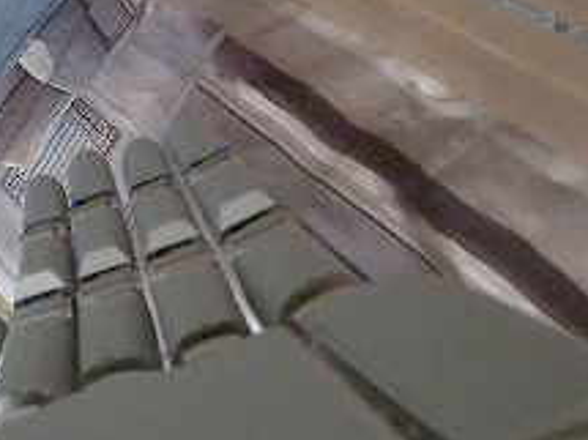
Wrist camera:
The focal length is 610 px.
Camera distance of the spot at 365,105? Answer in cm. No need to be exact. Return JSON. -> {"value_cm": 73}
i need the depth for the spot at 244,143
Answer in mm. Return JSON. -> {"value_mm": 726}
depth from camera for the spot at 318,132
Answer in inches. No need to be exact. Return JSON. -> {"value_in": 28}
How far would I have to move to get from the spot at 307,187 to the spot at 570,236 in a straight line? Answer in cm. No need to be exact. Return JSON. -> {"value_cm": 22}
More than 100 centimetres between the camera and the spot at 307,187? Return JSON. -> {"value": false}
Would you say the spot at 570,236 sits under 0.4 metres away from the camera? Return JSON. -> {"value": false}
